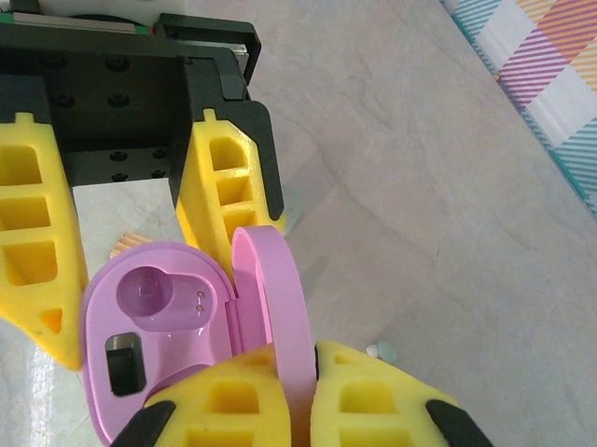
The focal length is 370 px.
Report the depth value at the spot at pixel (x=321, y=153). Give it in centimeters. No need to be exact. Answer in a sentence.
The image puts the spot at pixel (x=321, y=153) at a depth of 46 cm.
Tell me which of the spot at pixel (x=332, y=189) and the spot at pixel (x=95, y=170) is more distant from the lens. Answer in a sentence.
Depth comparison of the spot at pixel (x=332, y=189) and the spot at pixel (x=95, y=170): the farther is the spot at pixel (x=332, y=189).
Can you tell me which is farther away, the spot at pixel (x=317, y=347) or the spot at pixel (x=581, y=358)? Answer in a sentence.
Between the spot at pixel (x=317, y=347) and the spot at pixel (x=581, y=358), the object deeper in the scene is the spot at pixel (x=581, y=358).
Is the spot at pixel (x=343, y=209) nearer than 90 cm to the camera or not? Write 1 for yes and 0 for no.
1
